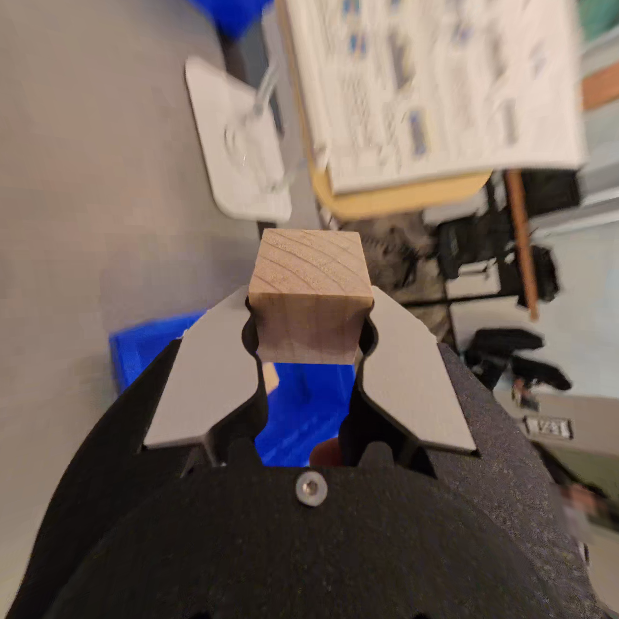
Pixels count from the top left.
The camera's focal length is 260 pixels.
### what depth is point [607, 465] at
451 cm from the camera.

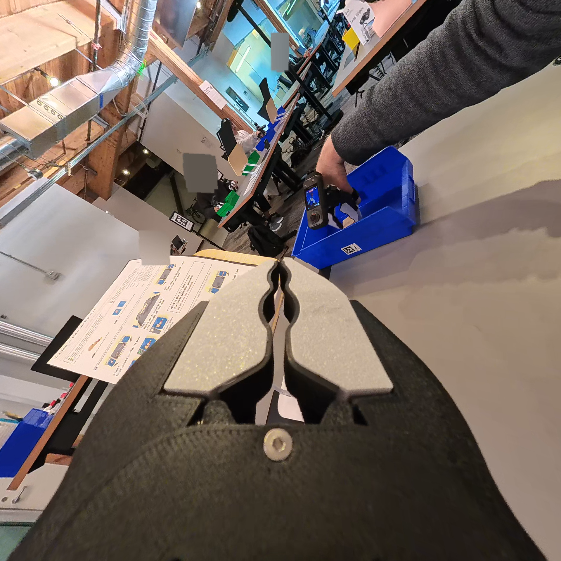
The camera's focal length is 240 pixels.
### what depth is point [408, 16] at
116 cm from the camera.

